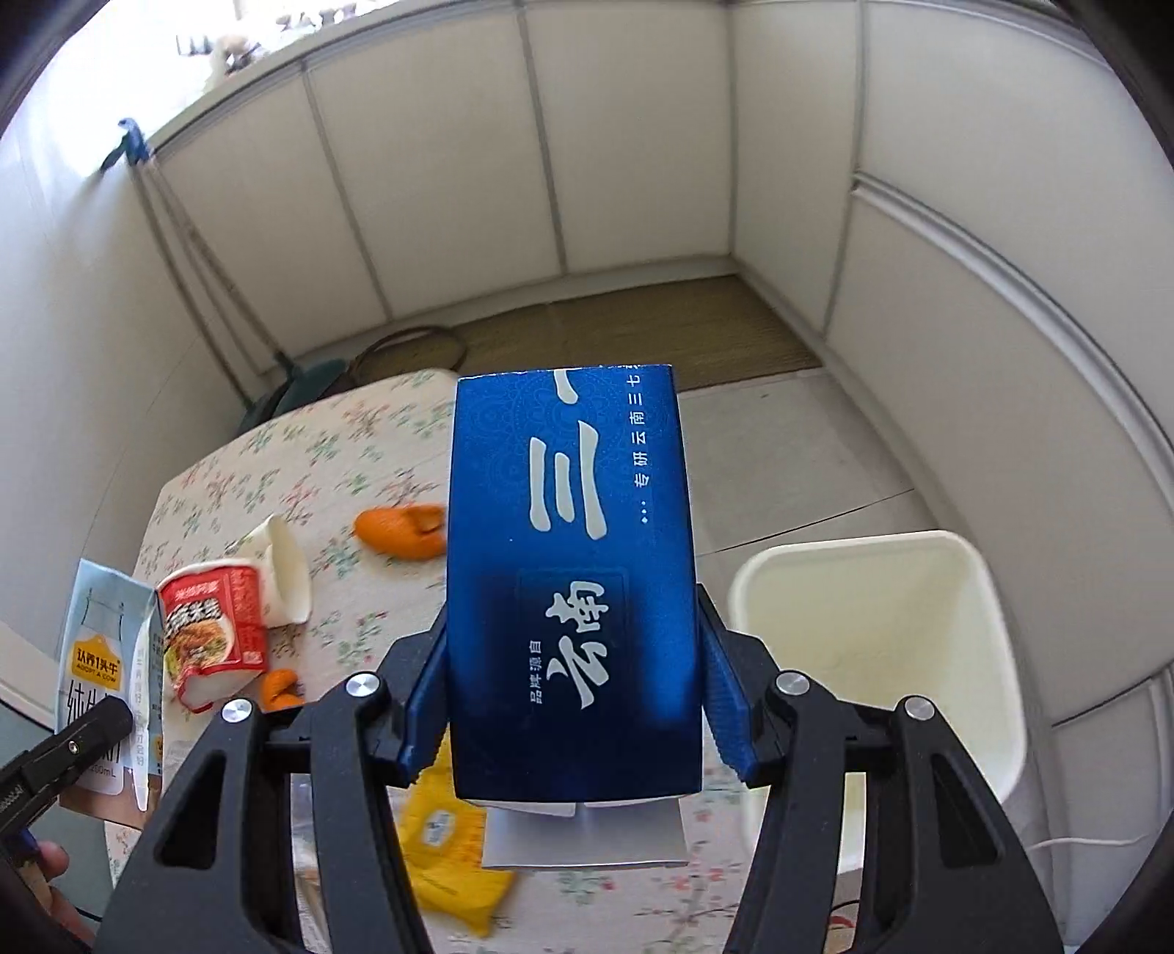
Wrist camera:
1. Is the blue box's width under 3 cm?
No
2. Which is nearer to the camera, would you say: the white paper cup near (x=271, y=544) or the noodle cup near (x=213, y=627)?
noodle cup
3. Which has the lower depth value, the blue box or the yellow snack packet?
blue box
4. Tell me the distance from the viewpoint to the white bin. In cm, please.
32.6
